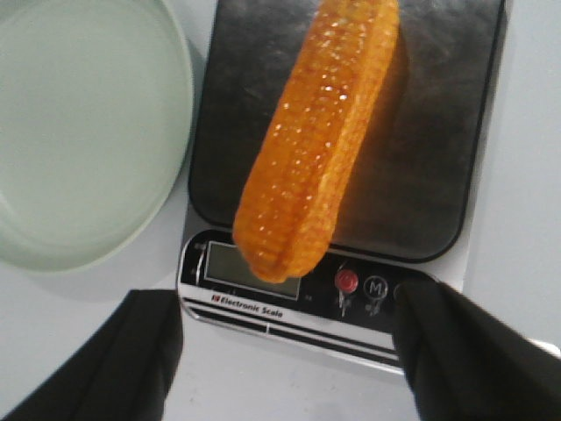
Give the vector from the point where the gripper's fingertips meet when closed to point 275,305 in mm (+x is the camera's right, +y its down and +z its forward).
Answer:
(-4, 24, 113)

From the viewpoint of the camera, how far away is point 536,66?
219 mm

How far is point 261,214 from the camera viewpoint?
17.5 centimetres

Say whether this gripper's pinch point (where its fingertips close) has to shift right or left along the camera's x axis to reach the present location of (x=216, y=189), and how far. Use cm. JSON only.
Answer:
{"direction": "left", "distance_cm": 3.5}

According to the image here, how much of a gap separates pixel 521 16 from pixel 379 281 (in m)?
0.154

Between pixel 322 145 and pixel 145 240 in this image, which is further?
pixel 145 240

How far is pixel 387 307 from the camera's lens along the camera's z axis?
213 mm

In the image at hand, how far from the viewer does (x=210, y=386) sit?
0.874ft

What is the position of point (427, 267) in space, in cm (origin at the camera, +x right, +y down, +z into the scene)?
(7.2, 3.2, 20.8)

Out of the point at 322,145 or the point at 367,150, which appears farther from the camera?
the point at 367,150

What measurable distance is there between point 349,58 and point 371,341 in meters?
0.135

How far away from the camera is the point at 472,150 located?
0.191 meters

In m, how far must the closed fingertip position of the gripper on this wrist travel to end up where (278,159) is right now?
0.076

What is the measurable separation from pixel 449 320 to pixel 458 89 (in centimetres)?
13.1

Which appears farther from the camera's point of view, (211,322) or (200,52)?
(200,52)

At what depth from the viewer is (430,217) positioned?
0.195 meters

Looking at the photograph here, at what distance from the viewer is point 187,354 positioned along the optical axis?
271 mm

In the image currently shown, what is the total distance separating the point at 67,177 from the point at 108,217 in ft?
0.140

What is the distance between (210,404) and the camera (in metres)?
0.266

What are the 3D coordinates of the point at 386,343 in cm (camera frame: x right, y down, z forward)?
(5.3, 7.0, 21.3)

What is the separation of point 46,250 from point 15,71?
0.419 feet

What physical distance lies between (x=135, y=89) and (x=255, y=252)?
158 mm

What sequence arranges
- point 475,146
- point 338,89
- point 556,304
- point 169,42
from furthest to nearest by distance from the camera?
point 169,42, point 556,304, point 475,146, point 338,89

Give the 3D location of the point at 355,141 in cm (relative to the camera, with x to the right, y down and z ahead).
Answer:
(3.2, -2.5, 18.0)

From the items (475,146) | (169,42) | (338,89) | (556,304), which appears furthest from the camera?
(169,42)

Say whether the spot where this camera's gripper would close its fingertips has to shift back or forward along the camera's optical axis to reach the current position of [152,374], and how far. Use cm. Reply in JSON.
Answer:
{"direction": "back", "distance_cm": 2.5}

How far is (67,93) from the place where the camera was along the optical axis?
291 mm
